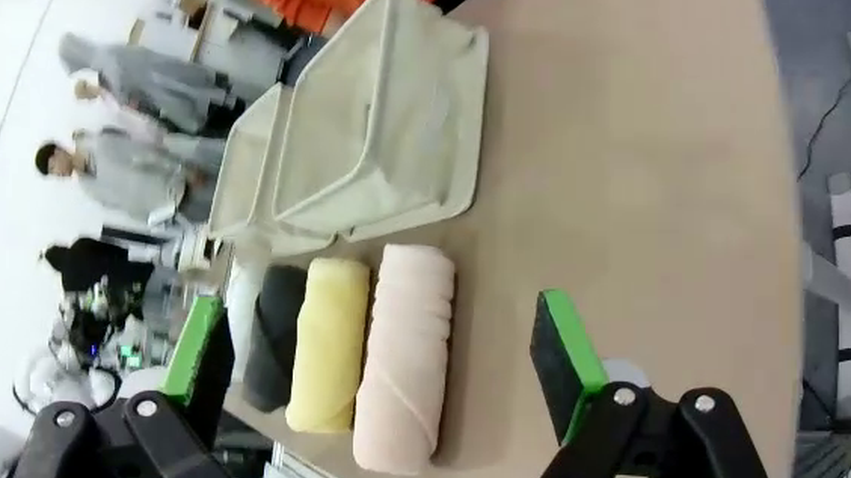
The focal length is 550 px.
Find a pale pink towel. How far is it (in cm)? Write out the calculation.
Pixel: (403, 379)
Opposite edges: (367, 354), (445, 365)
Span in the image = √((445 - 367)² + (365 - 354)²) = 79 px
Actual span ≈ 7.3 cm
Distance from the camera = focal length · actual span / span in the image = 550 · 7.3 / 79 = 50.8 cm
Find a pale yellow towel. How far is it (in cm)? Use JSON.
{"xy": [326, 371], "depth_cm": 60.1}
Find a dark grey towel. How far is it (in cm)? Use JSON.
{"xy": [269, 367], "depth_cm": 74.2}
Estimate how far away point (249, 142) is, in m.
1.02
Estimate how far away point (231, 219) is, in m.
0.97
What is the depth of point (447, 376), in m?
0.50
